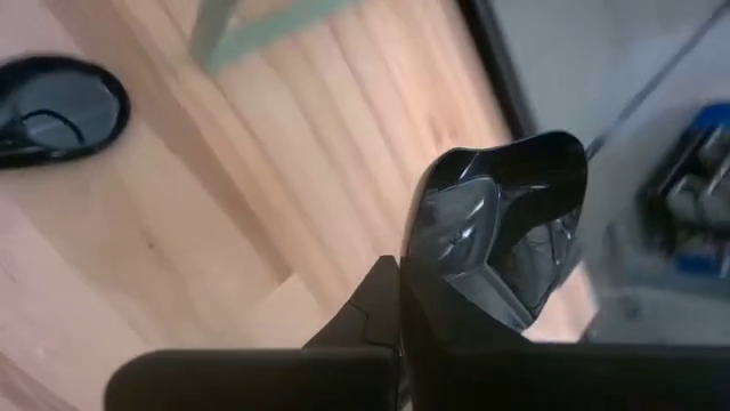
lens-to-small glossy black teardrop plate at (66, 109) distance	17.4 cm
nearer of the spot at pixel (606, 279) and the spot at pixel (358, 156)	the spot at pixel (358, 156)
nearer to lens (the spot at pixel (107, 129) / the spot at pixel (181, 337))	the spot at pixel (107, 129)
the spot at pixel (252, 170) distance from viewpoint	23.2 cm
the small glossy black teardrop plate at (66, 109) → the spot at pixel (358, 156) length	16.9 cm
the spot at pixel (288, 168) observed depth	24.4 cm
the spot at pixel (199, 343) observed depth	21.8 cm
